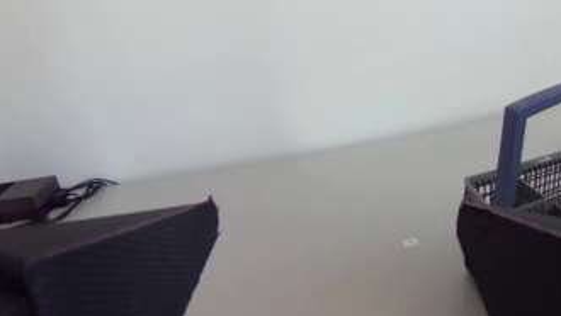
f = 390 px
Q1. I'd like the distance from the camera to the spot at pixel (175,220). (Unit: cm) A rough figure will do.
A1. 8 cm.

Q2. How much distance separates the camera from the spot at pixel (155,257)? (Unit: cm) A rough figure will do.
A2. 8 cm.

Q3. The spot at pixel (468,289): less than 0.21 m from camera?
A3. No.

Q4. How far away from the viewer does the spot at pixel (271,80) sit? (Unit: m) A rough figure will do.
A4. 0.77 m.

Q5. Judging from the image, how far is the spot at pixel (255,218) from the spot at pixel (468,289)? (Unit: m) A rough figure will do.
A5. 0.34 m.

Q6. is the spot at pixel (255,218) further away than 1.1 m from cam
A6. No.

